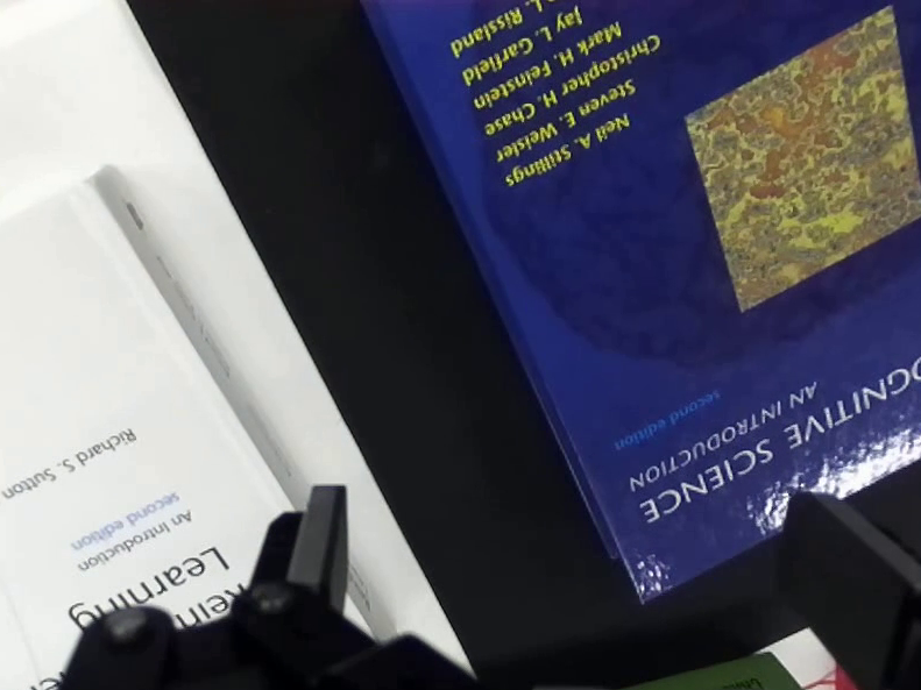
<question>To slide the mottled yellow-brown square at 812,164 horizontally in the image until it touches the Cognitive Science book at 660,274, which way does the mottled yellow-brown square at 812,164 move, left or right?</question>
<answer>left</answer>
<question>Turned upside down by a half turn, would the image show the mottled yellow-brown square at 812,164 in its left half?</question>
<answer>yes</answer>
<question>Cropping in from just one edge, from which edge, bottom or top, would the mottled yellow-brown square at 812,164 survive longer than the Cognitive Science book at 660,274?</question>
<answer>bottom</answer>
